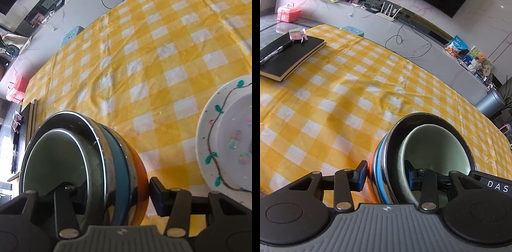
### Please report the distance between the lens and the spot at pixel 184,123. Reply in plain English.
In this image, the depth of the spot at pixel 184,123 is roughly 21.7 cm.

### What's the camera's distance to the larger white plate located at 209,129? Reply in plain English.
From the viewpoint of this photo, the larger white plate located at 209,129 is 17.7 cm away.

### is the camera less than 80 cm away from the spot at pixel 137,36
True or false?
true

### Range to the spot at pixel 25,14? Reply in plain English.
The photo places the spot at pixel 25,14 at a depth of 137.6 cm.

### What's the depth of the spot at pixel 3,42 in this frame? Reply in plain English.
Relative to the camera, the spot at pixel 3,42 sits at a depth of 146.0 cm.

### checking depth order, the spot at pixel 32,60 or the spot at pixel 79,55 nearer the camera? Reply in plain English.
From the camera's viewpoint, the closer of the spot at pixel 32,60 and the spot at pixel 79,55 is the spot at pixel 79,55.

